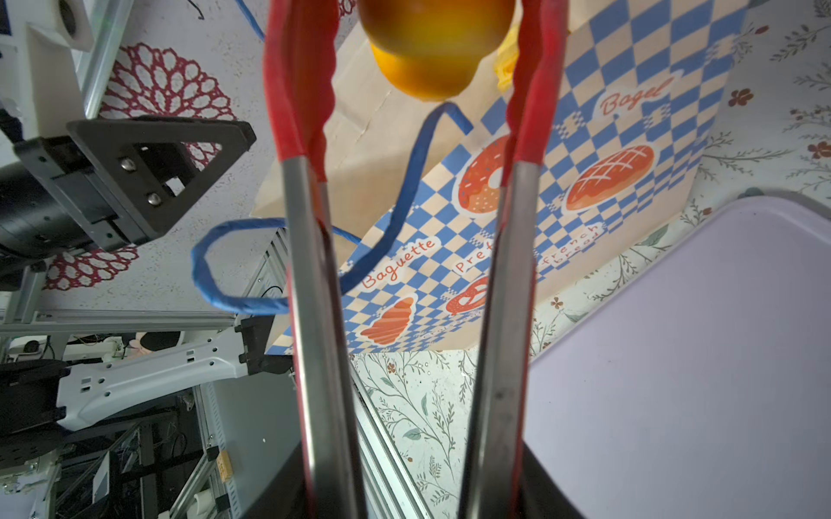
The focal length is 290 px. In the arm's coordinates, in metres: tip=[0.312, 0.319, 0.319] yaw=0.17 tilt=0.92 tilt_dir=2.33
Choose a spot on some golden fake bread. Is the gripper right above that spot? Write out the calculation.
Golden fake bread: pixel (432, 44)
Spot straight below the gripper: (564, 358)
Gap right in the image: about 0.026 m, after correcting for the viewing angle (in raw pixels, the point is left of the landing spot)
Gap up in the image: about 0.103 m
Image right, in the arm's axes = (cos(yaw), sin(yaw)) = (cos(0.17), sin(0.17)) = (0.986, 0.169)
Image up, in the arm's axes = (-sin(yaw), cos(yaw)) = (-0.169, 0.986)
Move = gap right * image right + gap up * image up = 0.026 * (0.986, 0.169) + 0.103 * (-0.169, 0.986) = (0.008, 0.106) m
New position = tip + move = (0.312, 0.319) + (0.008, 0.106) = (0.320, 0.425) m
Distance to move = sqrt(0.008^2 + 0.106^2) = 0.106 m
Lined up (within 0.02 m)? 0.106 >= 0.02, so no
